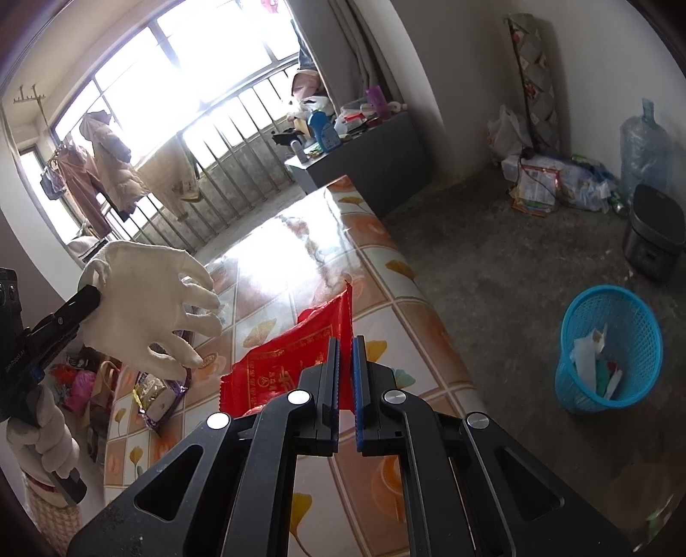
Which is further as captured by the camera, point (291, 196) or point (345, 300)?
point (291, 196)

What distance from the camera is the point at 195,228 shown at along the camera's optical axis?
2.190 meters

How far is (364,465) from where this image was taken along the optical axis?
0.151 meters

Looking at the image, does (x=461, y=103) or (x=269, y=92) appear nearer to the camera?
(x=461, y=103)

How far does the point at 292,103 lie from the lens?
1.323 meters

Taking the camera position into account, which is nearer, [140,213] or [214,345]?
[214,345]

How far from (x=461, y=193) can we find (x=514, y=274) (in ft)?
1.790

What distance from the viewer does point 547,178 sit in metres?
0.785

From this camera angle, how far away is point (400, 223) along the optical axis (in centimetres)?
113.5

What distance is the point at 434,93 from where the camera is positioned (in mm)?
893

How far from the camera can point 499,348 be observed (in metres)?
0.595

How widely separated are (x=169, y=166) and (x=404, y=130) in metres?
1.945

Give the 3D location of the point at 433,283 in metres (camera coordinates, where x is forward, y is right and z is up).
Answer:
(0.837, 0.271, -0.008)

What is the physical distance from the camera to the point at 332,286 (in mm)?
295

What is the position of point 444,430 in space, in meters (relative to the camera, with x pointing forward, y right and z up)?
(0.068, 0.029, -0.046)

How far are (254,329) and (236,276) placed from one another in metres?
0.161

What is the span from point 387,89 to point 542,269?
116.6cm

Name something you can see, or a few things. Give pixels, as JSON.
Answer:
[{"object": "red snack wrapper", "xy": [286, 359]}, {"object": "glove", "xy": [149, 308]}, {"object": "dark rice cooker", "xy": [653, 240]}, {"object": "blue mesh basket", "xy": [609, 347]}]
